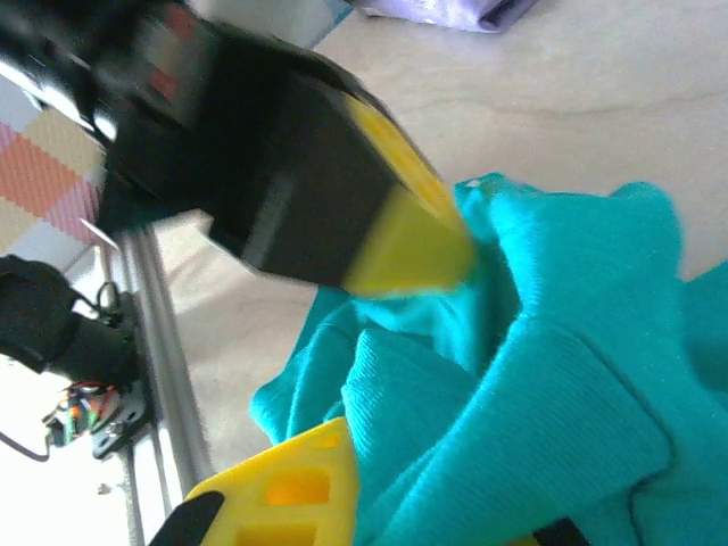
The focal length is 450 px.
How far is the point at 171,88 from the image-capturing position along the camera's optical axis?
0.349ft

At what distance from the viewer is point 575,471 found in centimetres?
6.3

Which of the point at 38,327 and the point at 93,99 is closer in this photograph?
the point at 93,99

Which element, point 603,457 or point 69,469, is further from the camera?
point 69,469

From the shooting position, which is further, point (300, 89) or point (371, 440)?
point (300, 89)

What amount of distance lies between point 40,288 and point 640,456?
44.8cm

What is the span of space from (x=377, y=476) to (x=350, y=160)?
0.264 ft

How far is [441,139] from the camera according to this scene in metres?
0.385

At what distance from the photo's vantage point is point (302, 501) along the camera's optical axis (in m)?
0.072

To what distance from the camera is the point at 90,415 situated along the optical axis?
42.8cm

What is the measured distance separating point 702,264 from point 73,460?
0.521 m

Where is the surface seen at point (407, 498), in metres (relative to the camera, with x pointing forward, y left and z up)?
(0.061, -0.007, -0.031)

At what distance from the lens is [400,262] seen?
127 millimetres

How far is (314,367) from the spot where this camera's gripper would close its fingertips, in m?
0.136

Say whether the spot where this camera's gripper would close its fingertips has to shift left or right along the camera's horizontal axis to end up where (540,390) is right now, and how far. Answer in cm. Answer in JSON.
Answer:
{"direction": "right", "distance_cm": 2.6}

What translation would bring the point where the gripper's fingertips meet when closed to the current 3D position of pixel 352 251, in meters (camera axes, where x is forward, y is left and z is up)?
(0.034, 0.003, 0.041)

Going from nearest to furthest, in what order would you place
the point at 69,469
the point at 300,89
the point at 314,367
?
the point at 300,89
the point at 314,367
the point at 69,469

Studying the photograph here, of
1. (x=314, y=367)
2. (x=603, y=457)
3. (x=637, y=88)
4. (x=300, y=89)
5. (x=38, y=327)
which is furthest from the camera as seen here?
(x=38, y=327)

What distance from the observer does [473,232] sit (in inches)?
5.50

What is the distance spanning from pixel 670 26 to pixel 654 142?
0.110 m

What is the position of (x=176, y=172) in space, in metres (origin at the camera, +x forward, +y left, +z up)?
(0.115, 0.047, 0.026)

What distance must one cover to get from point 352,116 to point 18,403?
0.611 meters

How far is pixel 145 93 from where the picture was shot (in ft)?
0.359

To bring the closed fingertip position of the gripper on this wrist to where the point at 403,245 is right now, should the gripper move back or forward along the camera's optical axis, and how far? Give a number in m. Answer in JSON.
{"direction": "forward", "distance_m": 0.031}

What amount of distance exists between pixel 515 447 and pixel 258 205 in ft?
0.329

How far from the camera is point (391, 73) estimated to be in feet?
1.587

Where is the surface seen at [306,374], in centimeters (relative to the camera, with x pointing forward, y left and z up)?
(22.5, 2.6, -5.1)
